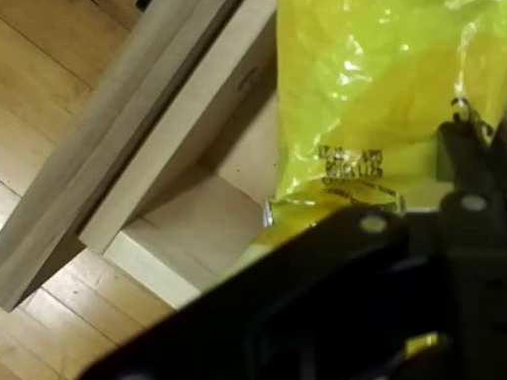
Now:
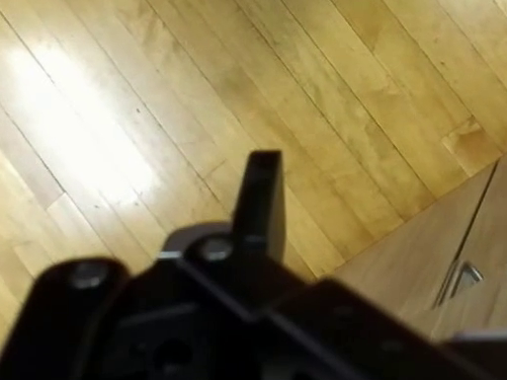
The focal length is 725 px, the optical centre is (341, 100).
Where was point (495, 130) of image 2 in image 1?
hidden
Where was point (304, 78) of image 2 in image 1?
hidden
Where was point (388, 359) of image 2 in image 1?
on the gripper
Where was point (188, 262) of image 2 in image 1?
on the gripper
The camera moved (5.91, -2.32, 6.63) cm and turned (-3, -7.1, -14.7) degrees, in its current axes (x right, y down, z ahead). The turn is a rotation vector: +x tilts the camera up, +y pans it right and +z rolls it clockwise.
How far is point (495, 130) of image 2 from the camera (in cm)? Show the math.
Match in image 1: hidden, so can't triangulate
Depth by eye ≈ 94.2 cm
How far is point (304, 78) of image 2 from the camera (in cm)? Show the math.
Match in image 1: hidden, so can't triangulate
Depth by eye ≈ 102.1 cm
